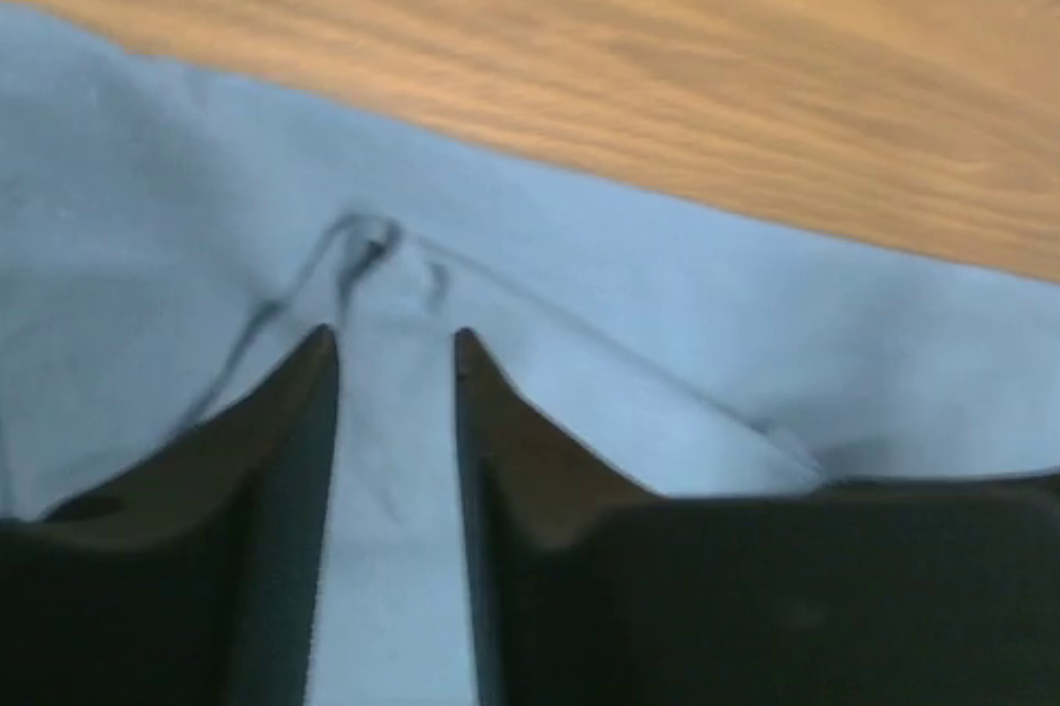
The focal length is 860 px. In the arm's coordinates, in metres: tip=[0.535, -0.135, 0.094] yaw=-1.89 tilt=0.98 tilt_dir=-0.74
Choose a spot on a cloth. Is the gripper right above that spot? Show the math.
Cloth: pixel (31, 245)
Going straight down, the gripper lands at: (262, 315)
Gap right in the image: about -0.051 m
Gap up in the image: about 0.018 m
Image right, in the arm's axes = (cos(yaw), sin(yaw)) = (cos(-1.89), sin(-1.89)) = (-0.314, -0.949)
Image up, in the arm's axes = (-sin(yaw), cos(yaw)) = (0.949, -0.314)
Move = gap right * image right + gap up * image up = -0.051 * (-0.314, -0.949) + 0.018 * (0.949, -0.314) = (0.033, 0.043) m
New position = tip + move = (0.535, -0.135) + (0.033, 0.043) = (0.568, -0.092) m
Length of the move = sqrt(0.033^2 + 0.043^2) = 0.054 m
Lined up (within 0.02 m)? 0.054 >= 0.02, so no
